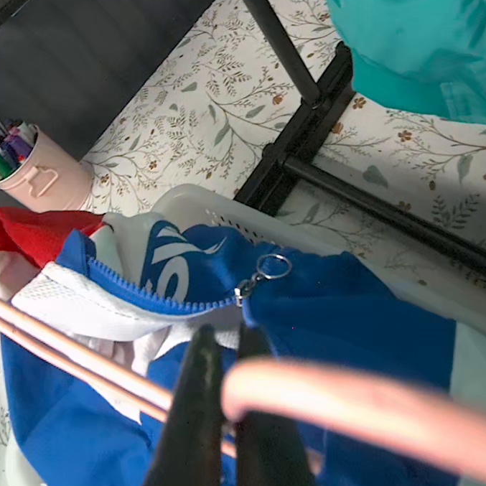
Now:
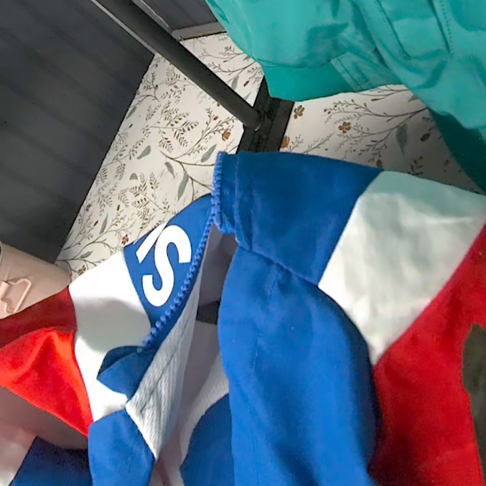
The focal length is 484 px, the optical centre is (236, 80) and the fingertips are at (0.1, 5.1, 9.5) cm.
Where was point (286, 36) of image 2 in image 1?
[406, 46]
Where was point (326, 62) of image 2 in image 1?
[436, 84]
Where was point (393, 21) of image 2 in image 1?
out of view
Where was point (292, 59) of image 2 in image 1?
[402, 68]
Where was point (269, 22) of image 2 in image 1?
[395, 27]
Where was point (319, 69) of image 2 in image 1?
[425, 87]
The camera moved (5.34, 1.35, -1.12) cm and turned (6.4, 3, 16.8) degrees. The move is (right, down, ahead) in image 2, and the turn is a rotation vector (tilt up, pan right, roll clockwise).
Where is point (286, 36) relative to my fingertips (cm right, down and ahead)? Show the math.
Same point in image 1: (406, 46)
Lens distortion: small
Without the rotation = (406, 46) rotated by (-6.4, -3, -16.8) degrees = (368, 57)
Disparity in x = 368 - 286 = 82 px
Pixels from centre = 368 - 236 = 132 px
Depth = (focal length * move right - pixels from centre * move ahead) / disparity = (484 * 5.34 - 132 * (-1.12)) / 82 = (2584.56 - (-147.84)) / 82 = 2732.4 / 82 = 33.3 cm
Right of the camera ~ 3.4 cm
Down from the camera ~ -2.8 cm
From the fingertips = (right, down, depth) - fingertips = (3.4, -2.8, 33.3) - (0.1, 5.1, 9.5) = (3.3, -7.9, 23.8) cm
Between the fingers? no
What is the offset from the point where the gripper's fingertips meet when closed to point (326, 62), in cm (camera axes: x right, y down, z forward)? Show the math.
Same point in image 1: (436, 84)
Lens distortion: small
Without the rotation = (436, 84) rotated by (-6.4, -3, -16.8) degrees = (408, 83)
Disparity in x = 408 - 326 = 82 px
Pixels from centre = 408 - 236 = 172 px
Depth = (focal length * move right - pixels from centre * move ahead) / disparity = (484 * 5.34 - 172 * (-1.12)) / 82 = (2584.56 - (-192.64)) / 82 = 2777.2 / 82 = 33.9 cm
Right of the camera ~ 6.3 cm
Down from the camera ~ -1.1 cm
From the fingertips = (right, down, depth) - fingertips = (6.3, -1.1, 33.9) - (0.1, 5.1, 9.5) = (6.2, -6.2, 24.4) cm
Between the fingers? no
